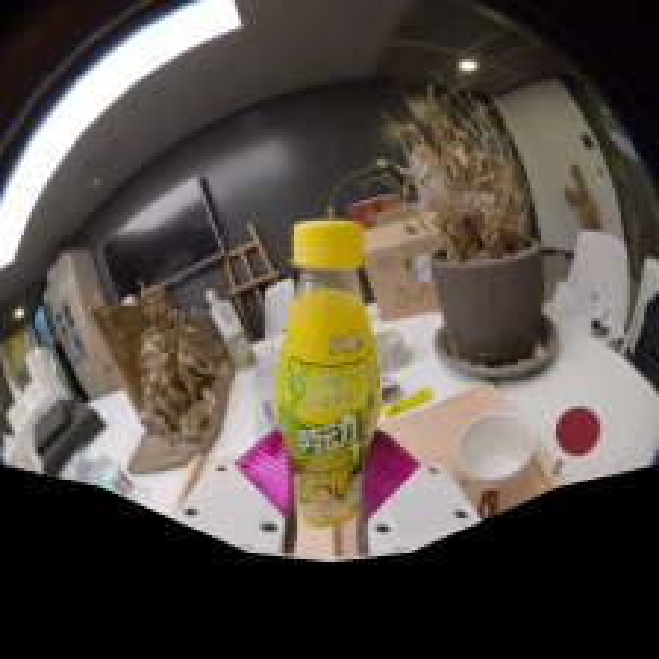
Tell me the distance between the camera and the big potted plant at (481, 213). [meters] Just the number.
0.346
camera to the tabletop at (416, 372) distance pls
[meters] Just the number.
0.492
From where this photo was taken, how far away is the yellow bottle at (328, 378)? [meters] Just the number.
0.098
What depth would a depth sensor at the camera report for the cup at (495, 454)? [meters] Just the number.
0.238
